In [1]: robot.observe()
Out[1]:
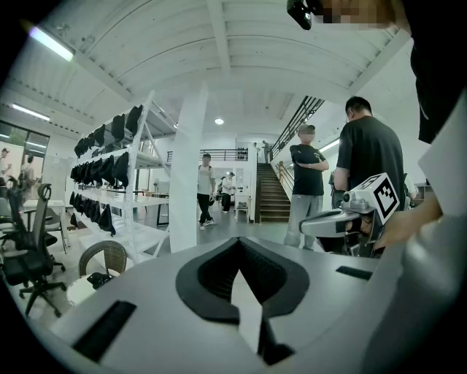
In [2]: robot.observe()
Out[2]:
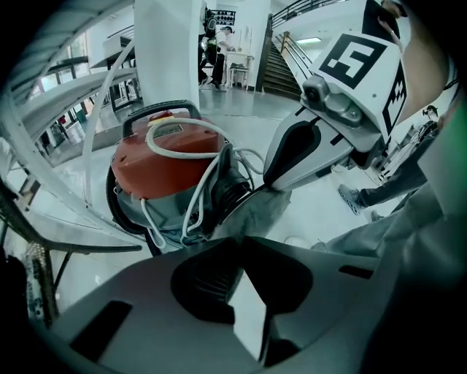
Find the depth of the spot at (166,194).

Maybe 0.5 ft.

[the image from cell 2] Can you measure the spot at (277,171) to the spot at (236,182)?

Around 0.2 ft, point to point.

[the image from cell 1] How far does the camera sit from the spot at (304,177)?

The camera is 3.5 ft from the spot at (304,177).

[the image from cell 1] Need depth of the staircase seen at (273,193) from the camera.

Approximately 12.2 ft.

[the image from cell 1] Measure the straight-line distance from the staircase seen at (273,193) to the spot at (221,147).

My estimate is 12.1 ft.

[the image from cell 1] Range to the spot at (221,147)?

About 18.6 ft from the camera.

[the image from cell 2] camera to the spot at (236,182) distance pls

Close to 0.5 ft.

